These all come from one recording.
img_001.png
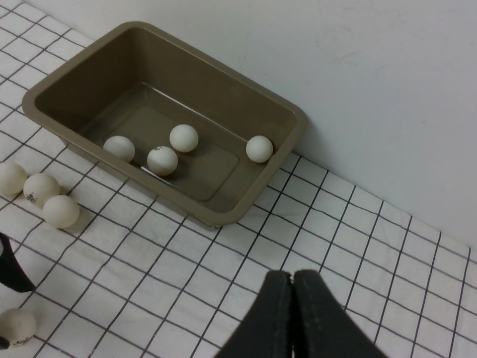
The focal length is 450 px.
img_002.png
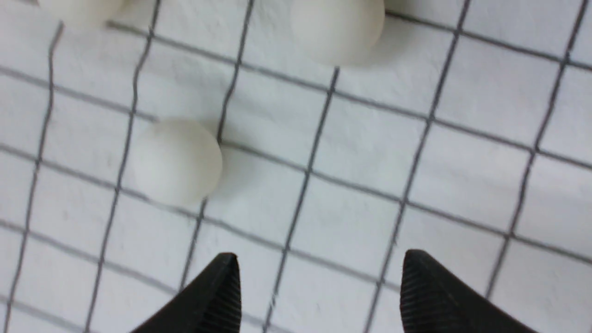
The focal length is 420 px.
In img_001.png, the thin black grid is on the right.
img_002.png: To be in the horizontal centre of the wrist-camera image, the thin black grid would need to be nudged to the left.
